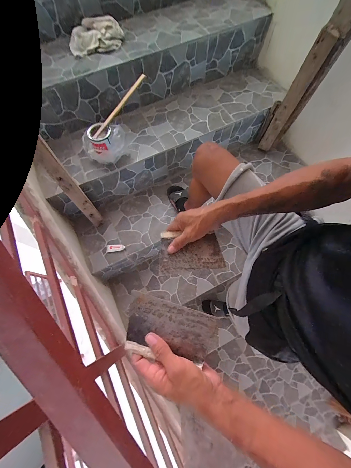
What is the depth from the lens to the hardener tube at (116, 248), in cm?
95.6
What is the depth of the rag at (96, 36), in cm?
77.8
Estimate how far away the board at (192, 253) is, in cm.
40.6
